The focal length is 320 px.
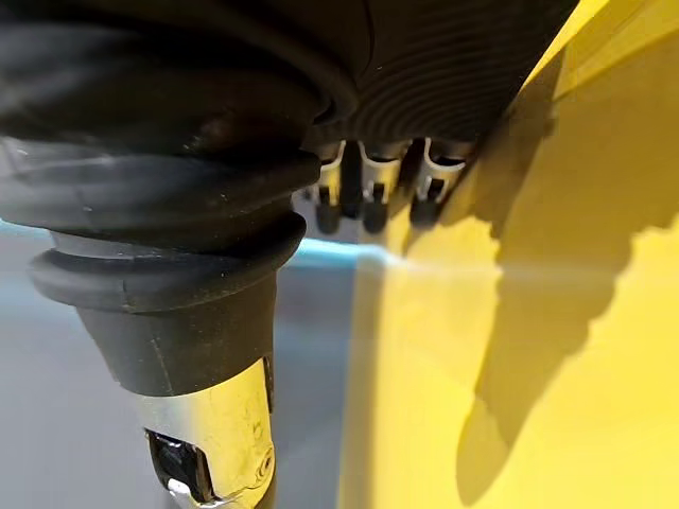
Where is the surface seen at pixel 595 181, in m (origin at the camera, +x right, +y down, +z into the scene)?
(0.061, -0.020, 0.074)

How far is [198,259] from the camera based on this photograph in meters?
0.06

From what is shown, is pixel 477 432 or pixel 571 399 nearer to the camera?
pixel 571 399

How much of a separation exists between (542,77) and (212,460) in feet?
0.48

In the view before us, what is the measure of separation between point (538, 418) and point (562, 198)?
2.28 inches

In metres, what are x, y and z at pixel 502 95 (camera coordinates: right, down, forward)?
(0.039, -0.039, 0.074)

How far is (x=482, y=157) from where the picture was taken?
108 mm

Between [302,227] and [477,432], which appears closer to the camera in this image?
[302,227]

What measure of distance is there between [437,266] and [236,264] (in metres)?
0.09

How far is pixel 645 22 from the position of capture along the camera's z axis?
69 mm

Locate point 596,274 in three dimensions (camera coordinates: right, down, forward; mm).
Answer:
(56, 1, 68)

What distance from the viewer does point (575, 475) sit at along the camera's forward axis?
0.07 meters

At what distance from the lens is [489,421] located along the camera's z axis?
0.349 ft

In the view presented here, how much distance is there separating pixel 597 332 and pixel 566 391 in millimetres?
18

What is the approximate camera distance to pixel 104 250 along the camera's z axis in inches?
2.26

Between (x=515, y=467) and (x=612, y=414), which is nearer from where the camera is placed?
(x=612, y=414)

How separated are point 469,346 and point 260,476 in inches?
3.27

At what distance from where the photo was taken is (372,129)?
82 mm

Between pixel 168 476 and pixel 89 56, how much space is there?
9.4 centimetres

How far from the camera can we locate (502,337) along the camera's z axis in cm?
10.3

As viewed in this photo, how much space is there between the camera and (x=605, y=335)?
0.07m
